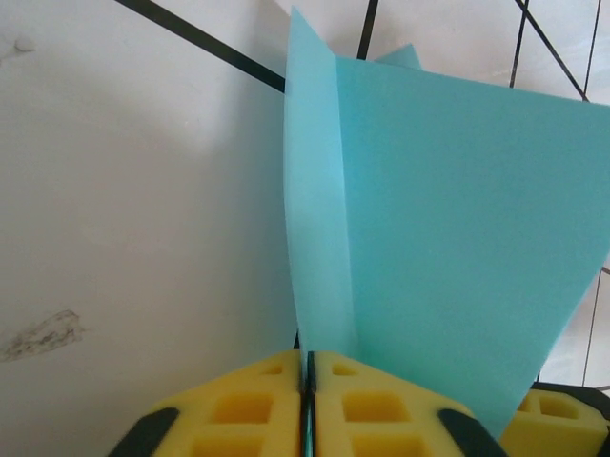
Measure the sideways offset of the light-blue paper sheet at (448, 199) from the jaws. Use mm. right: 40 mm
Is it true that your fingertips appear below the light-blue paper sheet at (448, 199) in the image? yes
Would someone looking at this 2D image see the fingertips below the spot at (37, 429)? no
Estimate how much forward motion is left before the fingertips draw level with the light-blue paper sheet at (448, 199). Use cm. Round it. 3 cm
